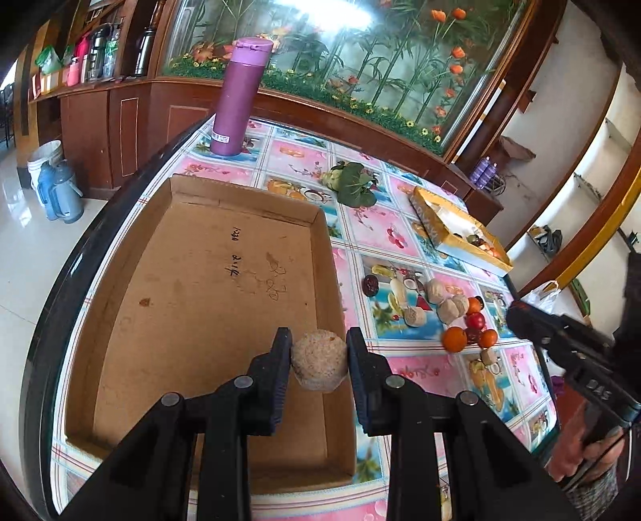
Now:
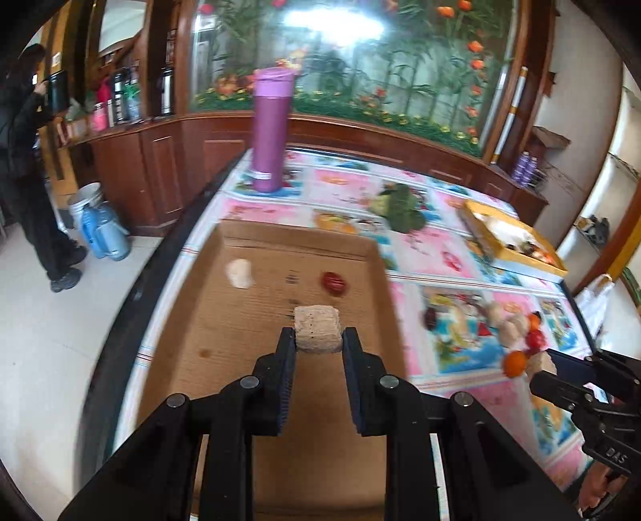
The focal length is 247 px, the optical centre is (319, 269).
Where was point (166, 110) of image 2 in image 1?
[139, 71]
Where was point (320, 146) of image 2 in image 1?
[284, 123]
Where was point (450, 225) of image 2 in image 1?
[399, 207]
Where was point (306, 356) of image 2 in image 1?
[244, 310]
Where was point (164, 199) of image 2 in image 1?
[121, 162]
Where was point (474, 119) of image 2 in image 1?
[441, 119]
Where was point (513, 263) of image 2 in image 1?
[458, 250]
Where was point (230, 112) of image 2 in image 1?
[201, 79]
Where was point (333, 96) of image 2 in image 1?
[304, 77]
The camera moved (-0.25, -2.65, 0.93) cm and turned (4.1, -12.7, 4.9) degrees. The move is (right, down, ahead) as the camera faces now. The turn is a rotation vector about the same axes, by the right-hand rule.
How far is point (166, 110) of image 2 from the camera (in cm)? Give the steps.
Same point in image 1: (139, 71)
Lens distortion: too large to triangulate
Estimated depth ≈ 99.6 cm
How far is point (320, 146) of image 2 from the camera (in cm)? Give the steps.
Same point in image 1: (284, 123)
Lens distortion: too large to triangulate
Estimated depth ≈ 115.7 cm
